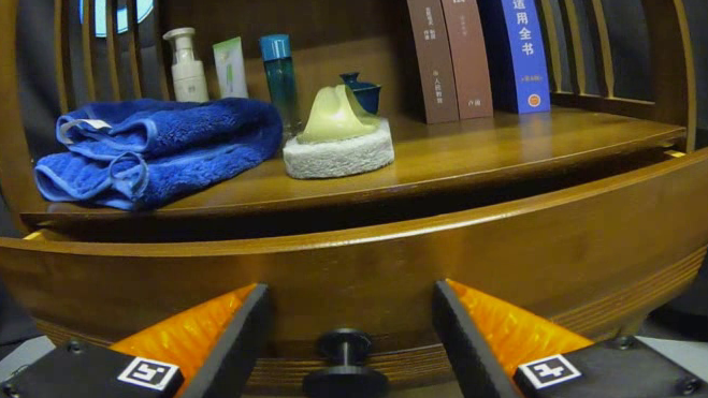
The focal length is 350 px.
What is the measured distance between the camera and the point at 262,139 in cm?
30.4

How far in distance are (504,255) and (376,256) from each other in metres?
0.054

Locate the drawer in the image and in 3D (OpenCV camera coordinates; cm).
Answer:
[412, 264], at (2.3, 3.0, 13.7)

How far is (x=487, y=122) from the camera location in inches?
12.18

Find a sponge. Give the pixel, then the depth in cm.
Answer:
(338,148), 20.5 cm

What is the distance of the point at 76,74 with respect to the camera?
0.269 meters

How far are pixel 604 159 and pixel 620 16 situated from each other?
720 millimetres

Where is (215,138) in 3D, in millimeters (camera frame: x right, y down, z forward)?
(-108, -51, 254)

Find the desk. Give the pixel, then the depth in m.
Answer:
(518, 141), 0.227 m

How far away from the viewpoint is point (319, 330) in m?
0.147

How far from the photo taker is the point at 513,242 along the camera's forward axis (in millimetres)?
136

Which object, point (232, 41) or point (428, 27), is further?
point (232, 41)

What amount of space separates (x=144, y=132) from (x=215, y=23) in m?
0.363

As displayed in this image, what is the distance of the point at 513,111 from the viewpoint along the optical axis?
34.1 centimetres

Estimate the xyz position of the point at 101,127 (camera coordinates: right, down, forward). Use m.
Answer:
(-0.205, -0.058, 0.225)

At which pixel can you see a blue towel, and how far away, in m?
(158, 151), 0.206 m

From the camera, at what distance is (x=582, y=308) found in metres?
0.150

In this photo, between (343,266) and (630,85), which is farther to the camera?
(630,85)

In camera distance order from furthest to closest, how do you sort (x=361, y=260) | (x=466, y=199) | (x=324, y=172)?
1. (x=324, y=172)
2. (x=466, y=199)
3. (x=361, y=260)

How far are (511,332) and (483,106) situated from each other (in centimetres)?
30.5

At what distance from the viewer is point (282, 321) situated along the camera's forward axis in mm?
145
